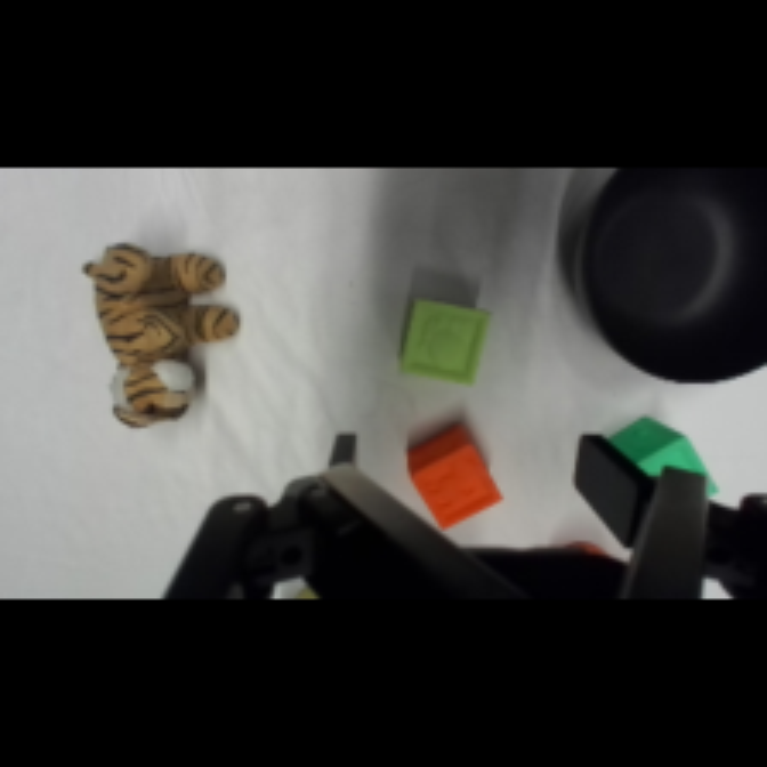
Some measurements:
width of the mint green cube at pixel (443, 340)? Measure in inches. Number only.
2.1

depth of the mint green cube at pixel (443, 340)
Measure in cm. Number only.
30.2

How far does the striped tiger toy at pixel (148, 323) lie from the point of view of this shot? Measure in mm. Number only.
283

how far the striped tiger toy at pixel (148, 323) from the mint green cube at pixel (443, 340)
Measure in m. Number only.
0.205

